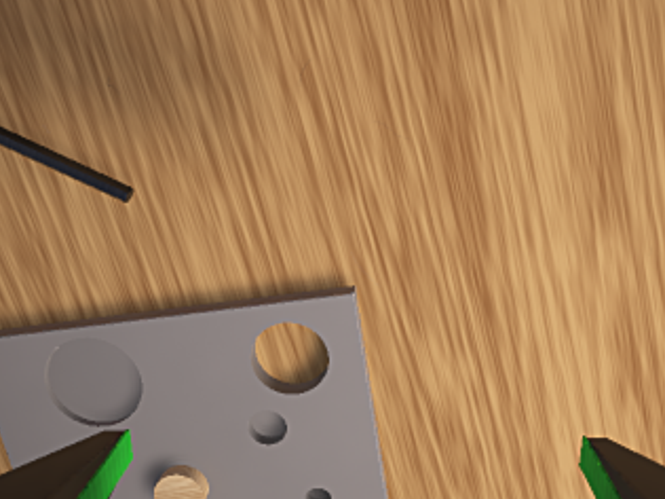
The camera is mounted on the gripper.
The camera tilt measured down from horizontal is 73°.
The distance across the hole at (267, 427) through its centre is 0.018 m.
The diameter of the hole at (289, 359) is 0.035 m.
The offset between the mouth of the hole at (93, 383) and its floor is 0.004 m.
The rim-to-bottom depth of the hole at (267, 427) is 0.006 m.
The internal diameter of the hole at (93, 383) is 0.045 m.
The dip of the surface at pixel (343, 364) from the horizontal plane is 0°.
